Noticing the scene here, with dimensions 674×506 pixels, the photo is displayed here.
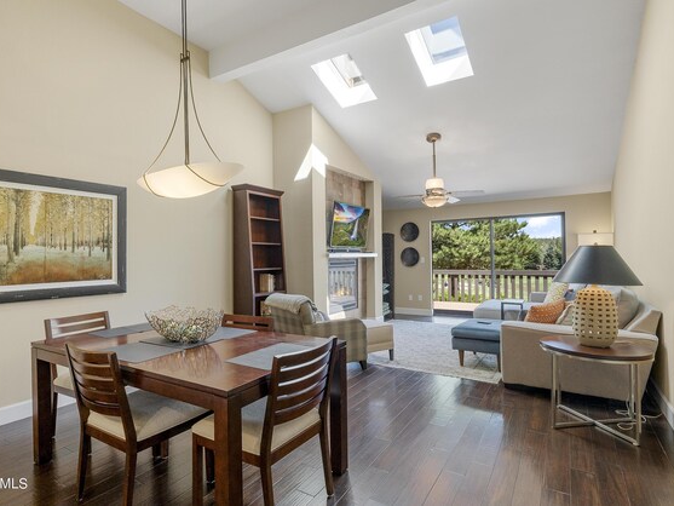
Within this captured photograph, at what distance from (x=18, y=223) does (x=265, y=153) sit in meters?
3.21

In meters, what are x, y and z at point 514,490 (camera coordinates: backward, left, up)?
(-2.14, -0.95, -1.27)

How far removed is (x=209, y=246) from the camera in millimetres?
4638

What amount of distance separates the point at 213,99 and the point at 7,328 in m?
3.21

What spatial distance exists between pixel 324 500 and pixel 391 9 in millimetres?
3739

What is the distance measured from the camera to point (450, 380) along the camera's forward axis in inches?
157

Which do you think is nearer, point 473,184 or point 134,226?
point 134,226

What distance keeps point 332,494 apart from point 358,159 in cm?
541

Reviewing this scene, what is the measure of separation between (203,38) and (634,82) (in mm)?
4739

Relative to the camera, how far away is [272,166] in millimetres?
5672

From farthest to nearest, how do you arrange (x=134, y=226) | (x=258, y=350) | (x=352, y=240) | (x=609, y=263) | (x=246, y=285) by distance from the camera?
(x=352, y=240)
(x=246, y=285)
(x=134, y=226)
(x=609, y=263)
(x=258, y=350)

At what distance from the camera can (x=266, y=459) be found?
1.70 m

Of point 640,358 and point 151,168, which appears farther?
point 151,168

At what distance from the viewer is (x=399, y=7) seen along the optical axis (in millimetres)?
3434

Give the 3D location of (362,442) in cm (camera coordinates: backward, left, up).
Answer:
(-268, -17, -129)

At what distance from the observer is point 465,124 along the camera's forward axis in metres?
5.45

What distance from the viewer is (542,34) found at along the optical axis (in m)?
4.01

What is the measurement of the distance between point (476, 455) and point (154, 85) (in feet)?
14.4

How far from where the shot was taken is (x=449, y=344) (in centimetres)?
560

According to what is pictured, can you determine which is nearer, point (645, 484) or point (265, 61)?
point (645, 484)

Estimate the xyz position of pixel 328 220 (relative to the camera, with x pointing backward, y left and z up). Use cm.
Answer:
(-593, 13, 49)

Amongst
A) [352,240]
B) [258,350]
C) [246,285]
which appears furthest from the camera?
[352,240]

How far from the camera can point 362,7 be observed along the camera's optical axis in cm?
358
